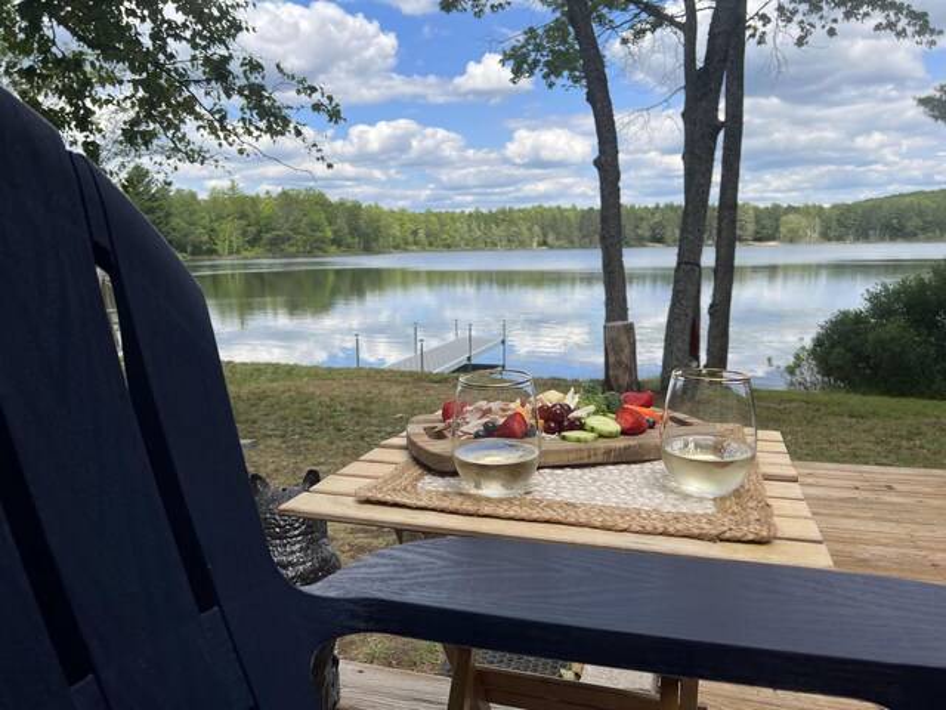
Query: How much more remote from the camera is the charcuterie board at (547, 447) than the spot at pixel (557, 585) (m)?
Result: 0.195 metres more distance.
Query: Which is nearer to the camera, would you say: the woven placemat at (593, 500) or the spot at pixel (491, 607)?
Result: Looks like the spot at pixel (491, 607).
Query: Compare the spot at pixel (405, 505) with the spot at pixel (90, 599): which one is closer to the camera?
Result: The nearer one is the spot at pixel (90, 599).
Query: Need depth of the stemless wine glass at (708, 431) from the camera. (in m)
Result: About 0.913 metres from the camera.
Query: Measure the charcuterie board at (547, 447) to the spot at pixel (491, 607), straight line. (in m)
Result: approx 0.241 metres
